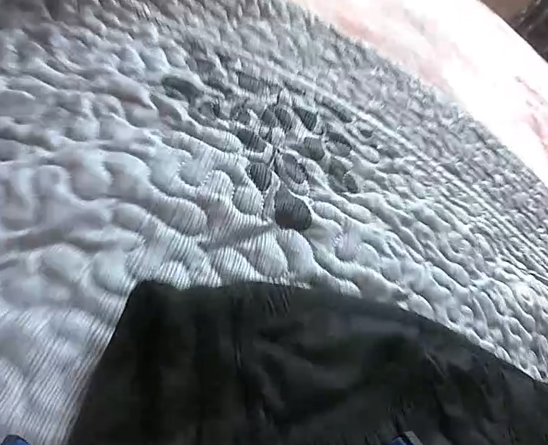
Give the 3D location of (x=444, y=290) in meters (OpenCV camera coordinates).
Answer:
(0.123, 0.044, 0.295)

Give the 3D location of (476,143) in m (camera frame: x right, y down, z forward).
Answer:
(0.233, -0.099, 0.460)

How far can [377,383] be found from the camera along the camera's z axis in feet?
0.681

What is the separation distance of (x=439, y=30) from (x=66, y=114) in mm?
637

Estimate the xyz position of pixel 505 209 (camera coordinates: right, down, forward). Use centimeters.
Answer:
(24.6, -2.4, 41.8)

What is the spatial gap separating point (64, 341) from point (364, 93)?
0.320 metres

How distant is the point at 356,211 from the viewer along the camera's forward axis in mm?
287

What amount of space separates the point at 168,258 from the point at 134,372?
0.060 meters

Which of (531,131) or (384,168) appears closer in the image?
(384,168)

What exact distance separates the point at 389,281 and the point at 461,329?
0.242 feet

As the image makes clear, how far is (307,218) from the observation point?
262 mm

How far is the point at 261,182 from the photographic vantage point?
25.9 cm

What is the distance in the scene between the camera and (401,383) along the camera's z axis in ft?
0.704

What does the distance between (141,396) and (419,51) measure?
0.542m

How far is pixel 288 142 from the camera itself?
290 millimetres

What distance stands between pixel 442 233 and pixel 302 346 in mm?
180

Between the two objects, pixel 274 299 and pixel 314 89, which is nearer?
pixel 274 299

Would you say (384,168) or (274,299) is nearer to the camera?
(274,299)

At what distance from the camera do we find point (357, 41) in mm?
438

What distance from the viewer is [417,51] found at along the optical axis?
52.7 cm

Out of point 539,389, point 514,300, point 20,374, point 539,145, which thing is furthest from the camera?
point 539,145

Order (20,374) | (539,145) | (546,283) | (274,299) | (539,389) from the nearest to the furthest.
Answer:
(20,374) < (274,299) < (539,389) < (546,283) < (539,145)

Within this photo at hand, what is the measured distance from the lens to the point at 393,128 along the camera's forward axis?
368mm
